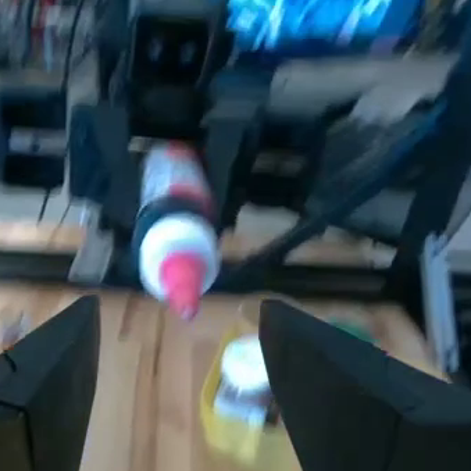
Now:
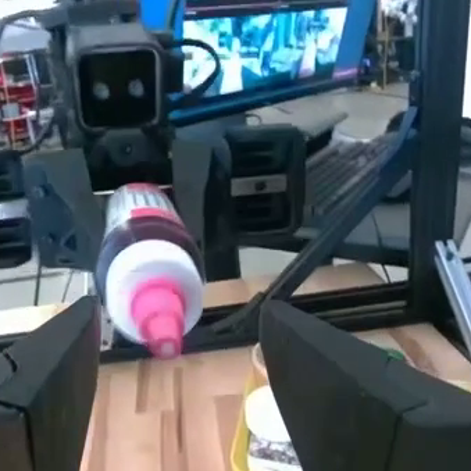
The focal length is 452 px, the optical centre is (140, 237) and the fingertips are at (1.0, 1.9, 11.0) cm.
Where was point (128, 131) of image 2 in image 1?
[171, 92]
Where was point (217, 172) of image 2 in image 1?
[246, 149]
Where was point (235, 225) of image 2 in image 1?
[249, 191]
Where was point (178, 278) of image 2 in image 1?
[203, 252]
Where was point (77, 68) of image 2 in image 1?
[136, 28]
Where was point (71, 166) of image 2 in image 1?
[114, 121]
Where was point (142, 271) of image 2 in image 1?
[174, 243]
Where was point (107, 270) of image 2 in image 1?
[144, 236]
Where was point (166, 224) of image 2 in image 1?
[200, 203]
